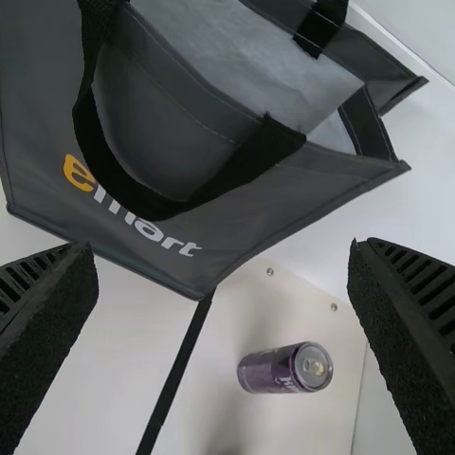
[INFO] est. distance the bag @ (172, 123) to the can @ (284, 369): 32.7 cm
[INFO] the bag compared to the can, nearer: The bag
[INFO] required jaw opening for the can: 5.3 cm
